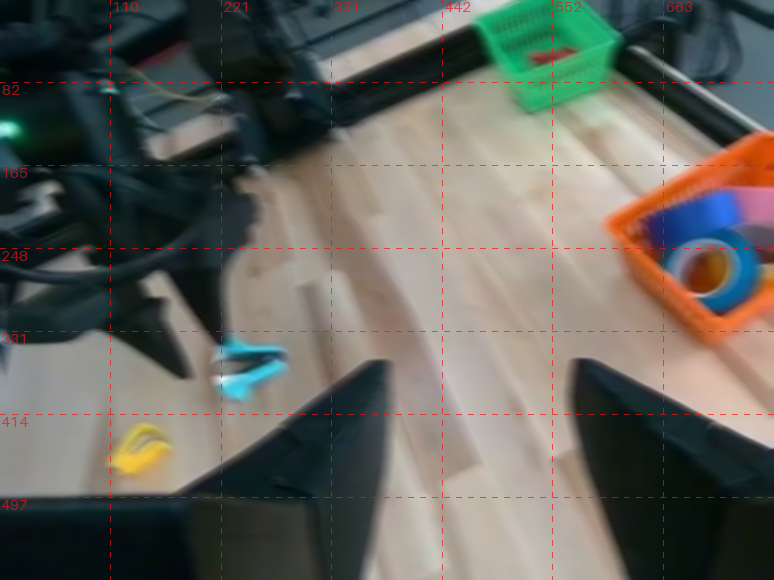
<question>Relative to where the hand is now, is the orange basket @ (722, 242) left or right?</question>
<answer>right</answer>
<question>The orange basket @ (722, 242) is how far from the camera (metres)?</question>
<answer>~0.346 m</answer>
